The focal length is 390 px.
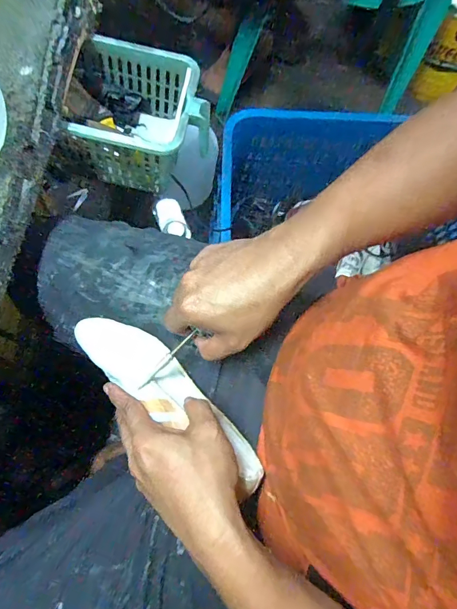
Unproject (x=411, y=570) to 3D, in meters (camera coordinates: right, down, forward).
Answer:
(0.103, 0.154, 0.229)

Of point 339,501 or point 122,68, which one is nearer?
point 339,501

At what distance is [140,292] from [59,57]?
0.914ft

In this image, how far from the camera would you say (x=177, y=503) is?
0.279 meters

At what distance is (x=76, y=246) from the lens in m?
0.433

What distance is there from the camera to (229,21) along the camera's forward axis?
885mm

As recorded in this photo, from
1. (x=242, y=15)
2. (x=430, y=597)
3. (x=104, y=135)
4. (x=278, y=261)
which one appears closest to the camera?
(x=430, y=597)

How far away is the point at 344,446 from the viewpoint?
0.904 ft

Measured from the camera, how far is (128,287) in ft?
1.386

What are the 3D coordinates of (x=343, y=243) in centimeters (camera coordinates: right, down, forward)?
(9.0, -4.8, 33.3)

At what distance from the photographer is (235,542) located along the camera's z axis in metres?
0.267

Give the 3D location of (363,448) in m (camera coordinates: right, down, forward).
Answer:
(0.087, 0.097, 0.264)

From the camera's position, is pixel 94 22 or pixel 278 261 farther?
pixel 94 22

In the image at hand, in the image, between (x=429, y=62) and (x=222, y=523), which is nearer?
(x=222, y=523)

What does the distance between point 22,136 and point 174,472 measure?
1.188 feet

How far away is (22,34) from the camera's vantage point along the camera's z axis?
414mm

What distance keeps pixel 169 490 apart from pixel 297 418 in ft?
0.382

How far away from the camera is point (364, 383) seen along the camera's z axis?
277mm

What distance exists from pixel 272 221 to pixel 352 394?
0.735 metres

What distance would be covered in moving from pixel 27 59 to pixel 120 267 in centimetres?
24.0

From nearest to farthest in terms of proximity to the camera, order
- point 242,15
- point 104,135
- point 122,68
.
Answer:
1. point 104,135
2. point 122,68
3. point 242,15

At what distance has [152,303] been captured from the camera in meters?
0.420

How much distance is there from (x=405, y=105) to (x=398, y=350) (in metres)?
1.220
